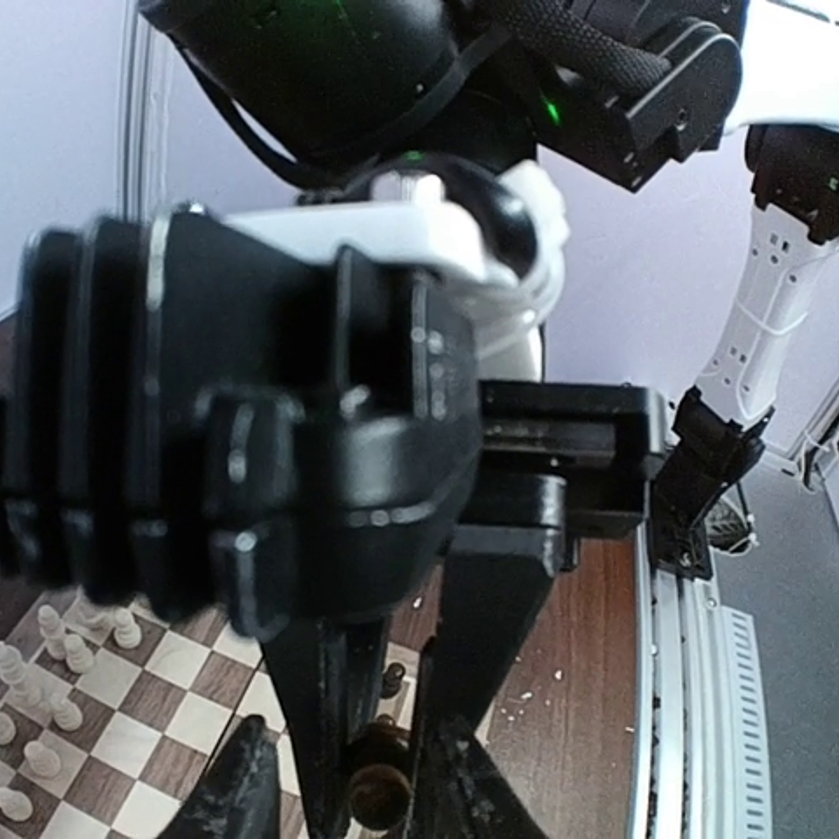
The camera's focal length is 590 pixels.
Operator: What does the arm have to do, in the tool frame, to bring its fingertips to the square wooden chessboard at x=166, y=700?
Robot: 10.5 centimeters left / 17.1 centimeters down / 14.6 centimeters forward
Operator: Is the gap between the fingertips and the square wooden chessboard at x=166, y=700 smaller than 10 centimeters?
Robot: no
